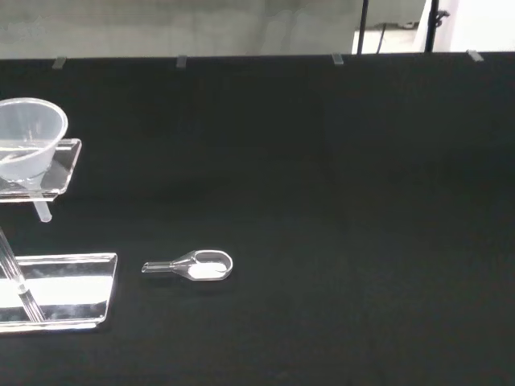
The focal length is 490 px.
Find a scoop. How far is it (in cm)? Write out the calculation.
Position in the image: (194, 266)
Edges: (143, 265), (232, 265)
Apparent size = 232 - 143 = 89 px
True size ≈ 10.8 cm
Depth = focal length × true size / apparent size = 490 × 10.8 / 89 = 59.5 cm
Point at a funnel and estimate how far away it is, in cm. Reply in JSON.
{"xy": [28, 137], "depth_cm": 44.9}
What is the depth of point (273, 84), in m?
0.924
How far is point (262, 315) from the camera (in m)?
0.547
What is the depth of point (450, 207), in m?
0.684
